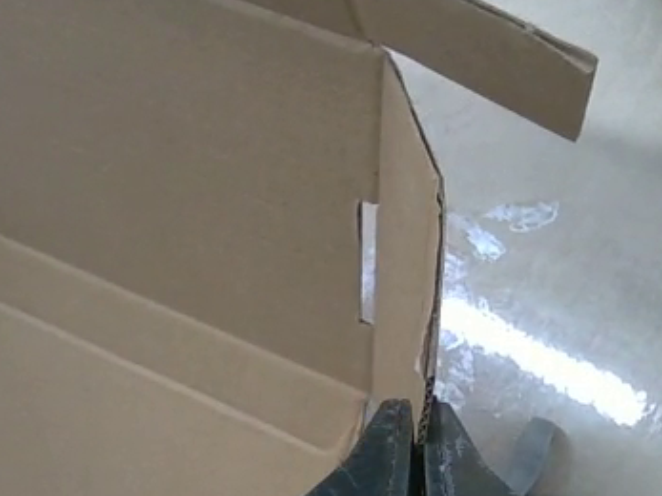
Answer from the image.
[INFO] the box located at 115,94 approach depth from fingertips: 9.1 centimetres.
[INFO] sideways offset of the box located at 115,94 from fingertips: Left 8.1 centimetres.
